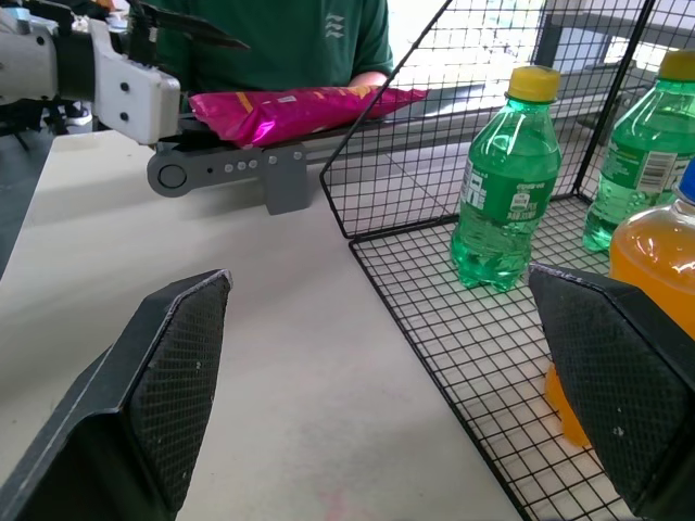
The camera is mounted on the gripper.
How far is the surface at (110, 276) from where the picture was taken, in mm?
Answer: 376 mm
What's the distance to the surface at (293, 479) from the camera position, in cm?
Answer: 23.2 cm
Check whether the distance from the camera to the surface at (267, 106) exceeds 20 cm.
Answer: yes
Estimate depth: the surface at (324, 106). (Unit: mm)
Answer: 440 mm
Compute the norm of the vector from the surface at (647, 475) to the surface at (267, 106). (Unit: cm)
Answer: 40.2 cm
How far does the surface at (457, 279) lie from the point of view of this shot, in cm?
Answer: 36.0 cm
